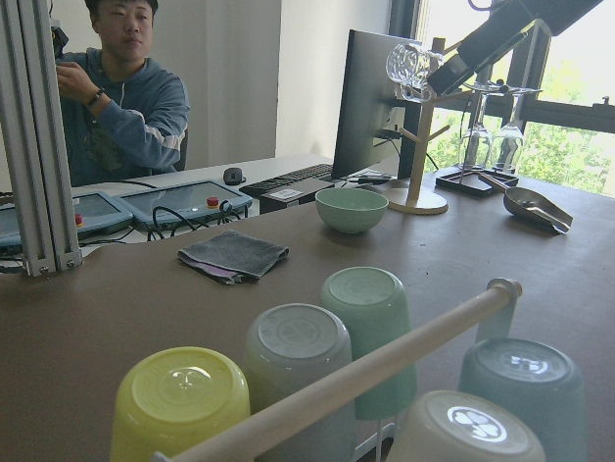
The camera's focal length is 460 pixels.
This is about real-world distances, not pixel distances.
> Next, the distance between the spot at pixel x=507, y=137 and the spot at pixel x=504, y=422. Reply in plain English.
The spot at pixel x=507, y=137 and the spot at pixel x=504, y=422 sit about 1196mm from each other.
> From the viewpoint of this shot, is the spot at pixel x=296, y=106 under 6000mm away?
Yes
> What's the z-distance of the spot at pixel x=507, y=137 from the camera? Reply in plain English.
From the lens, the spot at pixel x=507, y=137 is about 1245mm away.
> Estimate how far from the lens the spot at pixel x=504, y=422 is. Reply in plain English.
The camera sees the spot at pixel x=504, y=422 at a depth of 194mm.
